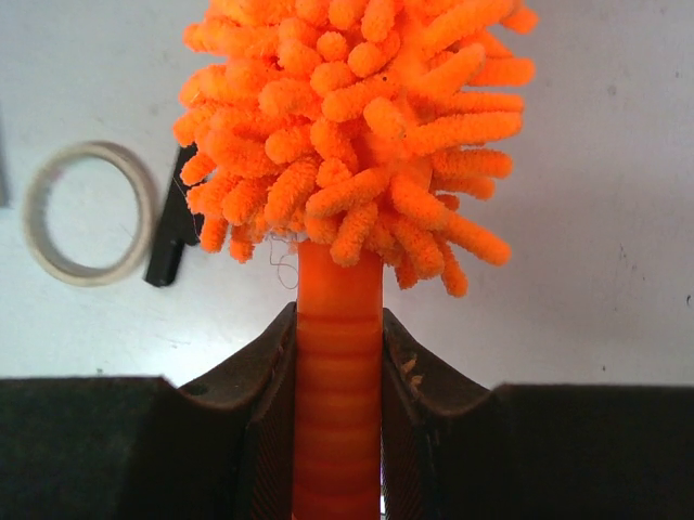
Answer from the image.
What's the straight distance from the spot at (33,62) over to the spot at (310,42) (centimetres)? 29.1 centimetres
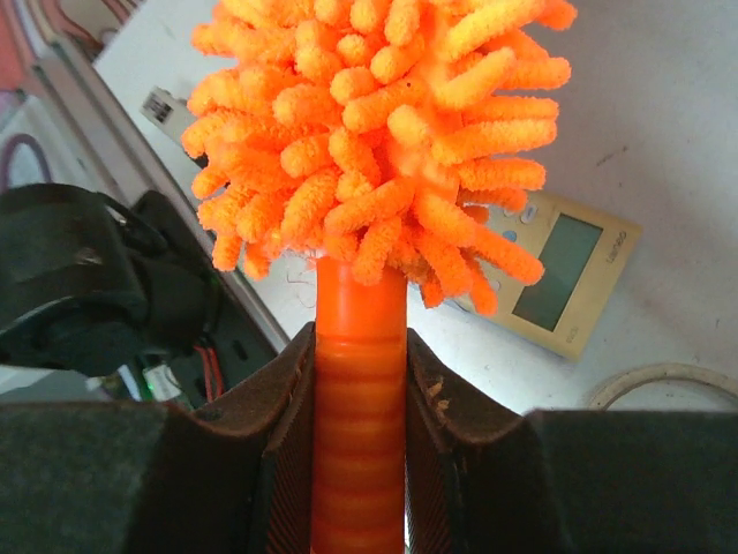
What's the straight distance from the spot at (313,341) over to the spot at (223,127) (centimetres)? 5.9 centimetres
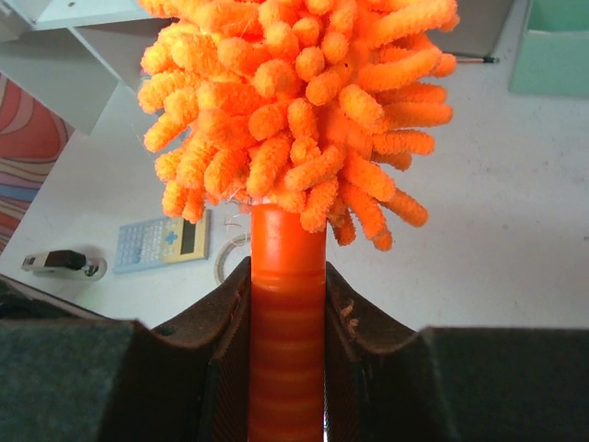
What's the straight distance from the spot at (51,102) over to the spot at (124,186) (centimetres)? 21.4 centimetres
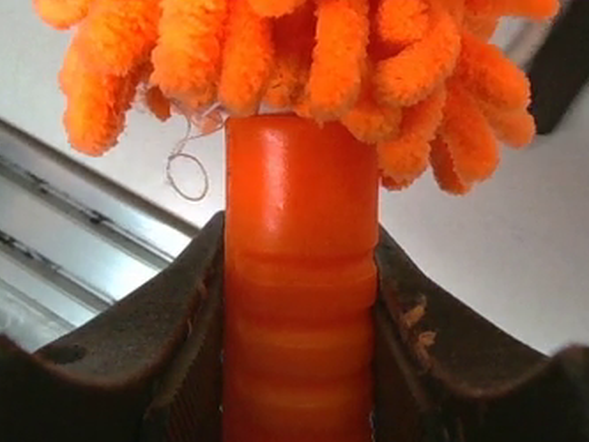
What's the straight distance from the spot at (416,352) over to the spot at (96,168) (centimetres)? 24.9 centimetres
